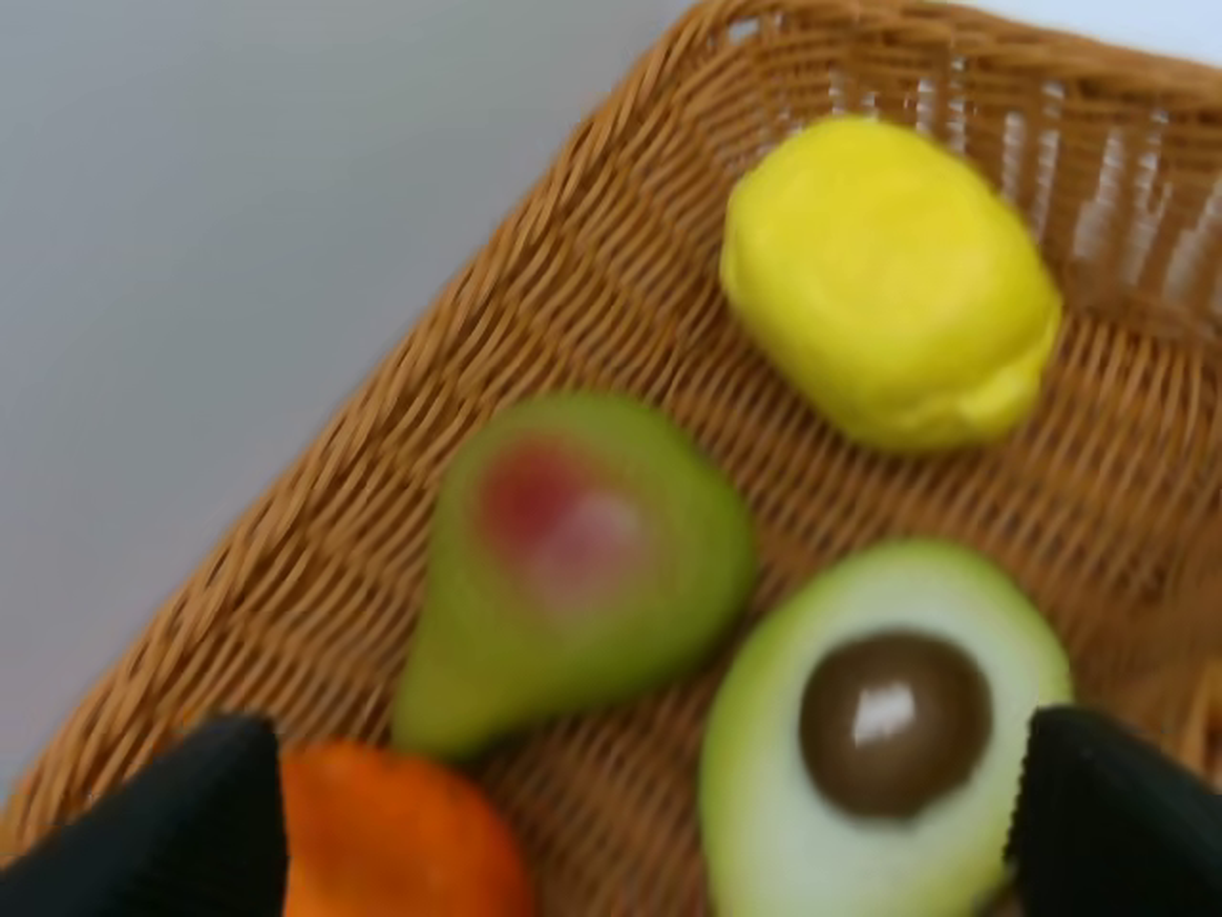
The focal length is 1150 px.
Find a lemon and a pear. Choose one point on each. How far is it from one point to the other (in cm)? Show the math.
Lemon: pixel (888, 285), depth: about 22.3 cm
Pear: pixel (575, 562), depth: about 20.9 cm
Offset in the image plane: about 7.9 cm
Depth offset = 22.3 - 20.9 = 1.4 cm
Distance = sqrt(offset in the image plane^2 + depth offset^2) = sqrt(7.9^2 + 1.4^2) = 8.0 cm
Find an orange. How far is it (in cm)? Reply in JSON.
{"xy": [392, 841], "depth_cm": 21.1}
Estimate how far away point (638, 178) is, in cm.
27.6
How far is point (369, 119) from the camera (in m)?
0.231
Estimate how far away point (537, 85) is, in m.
0.261
